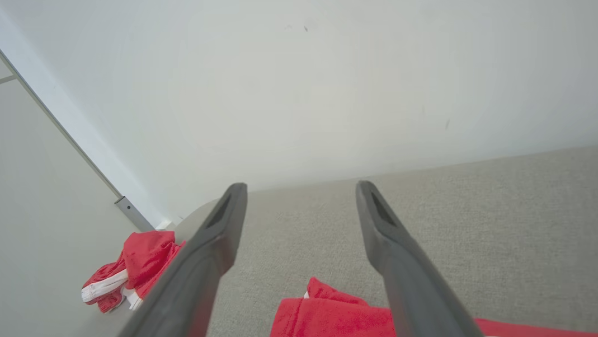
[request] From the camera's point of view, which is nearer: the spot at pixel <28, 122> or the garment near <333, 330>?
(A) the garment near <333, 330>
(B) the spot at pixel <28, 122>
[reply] A
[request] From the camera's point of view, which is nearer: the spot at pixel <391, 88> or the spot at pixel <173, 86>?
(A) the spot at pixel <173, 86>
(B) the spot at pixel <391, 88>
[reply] B
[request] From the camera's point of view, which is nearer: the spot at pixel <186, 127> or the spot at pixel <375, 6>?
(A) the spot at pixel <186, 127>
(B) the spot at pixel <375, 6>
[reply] B
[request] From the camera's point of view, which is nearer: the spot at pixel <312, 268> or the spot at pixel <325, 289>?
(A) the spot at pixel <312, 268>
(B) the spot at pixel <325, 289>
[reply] B
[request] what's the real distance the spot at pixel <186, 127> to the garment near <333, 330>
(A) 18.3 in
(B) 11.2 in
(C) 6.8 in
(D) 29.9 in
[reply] D
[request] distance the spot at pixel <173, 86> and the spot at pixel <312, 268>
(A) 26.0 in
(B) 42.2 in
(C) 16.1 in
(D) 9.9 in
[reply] A
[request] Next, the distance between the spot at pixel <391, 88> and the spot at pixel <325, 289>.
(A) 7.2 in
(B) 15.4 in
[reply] B
